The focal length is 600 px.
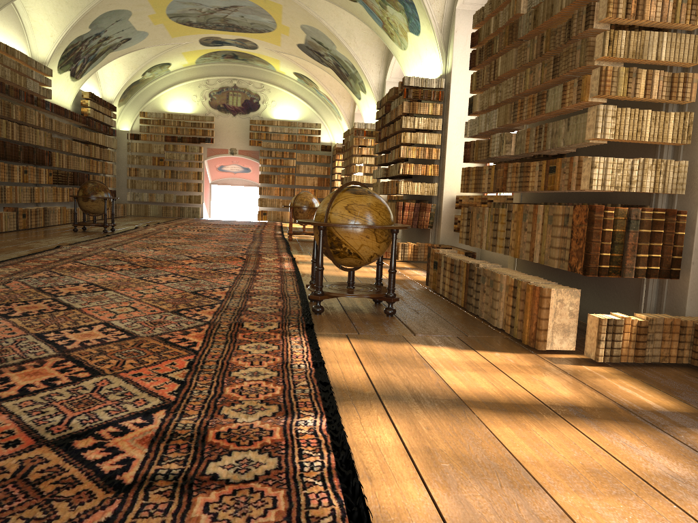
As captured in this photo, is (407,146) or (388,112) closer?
(407,146)

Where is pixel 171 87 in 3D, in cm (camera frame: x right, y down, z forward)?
(-843, -884, 2870)

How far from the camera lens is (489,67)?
7618 millimetres

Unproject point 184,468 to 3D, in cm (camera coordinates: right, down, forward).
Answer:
(-72, 85, 264)

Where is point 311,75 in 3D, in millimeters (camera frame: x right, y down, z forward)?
(-1671, -8739, 26697)

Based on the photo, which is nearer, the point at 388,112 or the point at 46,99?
the point at 388,112

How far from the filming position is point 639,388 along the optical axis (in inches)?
169

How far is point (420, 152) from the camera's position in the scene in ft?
41.6

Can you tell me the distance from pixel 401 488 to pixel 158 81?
29404mm

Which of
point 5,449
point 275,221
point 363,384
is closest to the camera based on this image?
point 5,449

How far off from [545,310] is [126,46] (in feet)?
72.2

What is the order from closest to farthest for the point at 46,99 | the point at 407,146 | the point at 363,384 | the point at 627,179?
the point at 363,384, the point at 627,179, the point at 407,146, the point at 46,99

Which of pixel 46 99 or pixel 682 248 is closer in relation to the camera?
pixel 682 248

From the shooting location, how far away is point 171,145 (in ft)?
92.8

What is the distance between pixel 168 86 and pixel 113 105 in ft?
11.8

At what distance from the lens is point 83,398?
3454 millimetres

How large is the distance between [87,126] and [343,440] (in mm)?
23169

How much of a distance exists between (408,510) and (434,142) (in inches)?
434

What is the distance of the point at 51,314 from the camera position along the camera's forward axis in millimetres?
5674

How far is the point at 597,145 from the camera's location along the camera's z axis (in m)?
6.59

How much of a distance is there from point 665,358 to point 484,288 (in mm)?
2000

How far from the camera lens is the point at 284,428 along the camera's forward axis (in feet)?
10.4

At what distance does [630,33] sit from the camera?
4.87 meters
